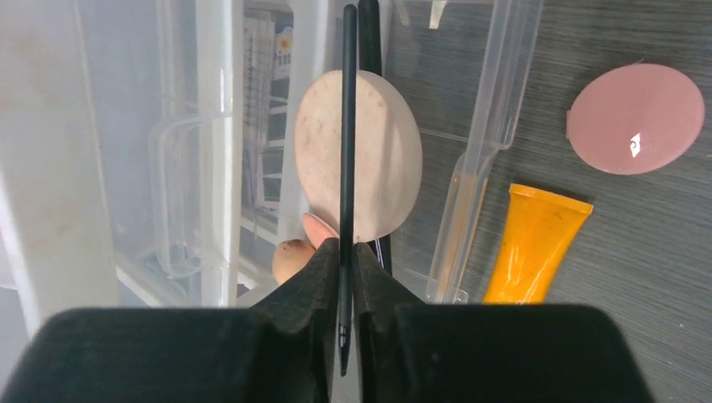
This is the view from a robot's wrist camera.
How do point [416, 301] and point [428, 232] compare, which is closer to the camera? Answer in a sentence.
Measured from the camera, the closer of point [416, 301] and point [428, 232] is point [416, 301].
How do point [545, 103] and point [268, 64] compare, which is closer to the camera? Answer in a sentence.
Measured from the camera, the closer of point [545, 103] and point [268, 64] is point [545, 103].
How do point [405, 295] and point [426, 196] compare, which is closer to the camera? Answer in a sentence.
Measured from the camera, the closer of point [405, 295] and point [426, 196] is point [405, 295].
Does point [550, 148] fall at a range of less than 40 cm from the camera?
yes
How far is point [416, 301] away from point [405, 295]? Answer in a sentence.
A string stretched from point [416, 301] to point [405, 295] would measure 0.4 cm.
